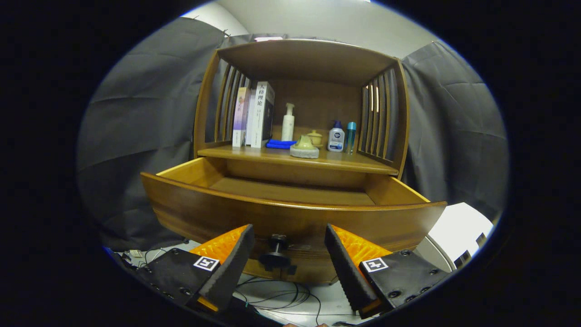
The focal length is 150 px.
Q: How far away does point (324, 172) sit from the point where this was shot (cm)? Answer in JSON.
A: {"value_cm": 45.6}
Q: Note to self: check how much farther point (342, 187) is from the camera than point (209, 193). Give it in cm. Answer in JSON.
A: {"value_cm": 32.6}
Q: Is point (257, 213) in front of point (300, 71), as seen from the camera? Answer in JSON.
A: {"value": true}
